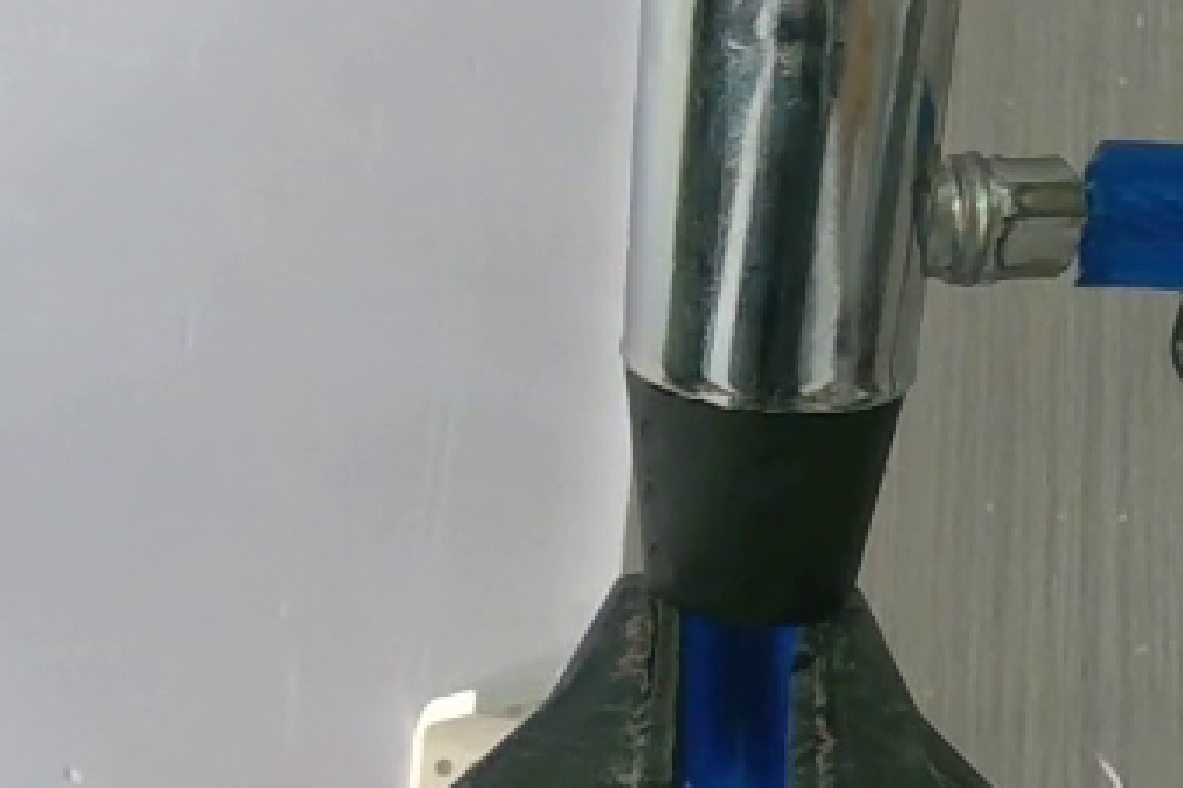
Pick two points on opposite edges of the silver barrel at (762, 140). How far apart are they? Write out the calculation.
True span ≈ 2.3 cm
Endpoints: (636, 131), (936, 153)
Apparent span = sqrt((936 - 636)^2 + (153 - 131)^2) = 301 px
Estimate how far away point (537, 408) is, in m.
0.773
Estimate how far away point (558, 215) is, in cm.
79.6
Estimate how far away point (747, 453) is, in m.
0.119
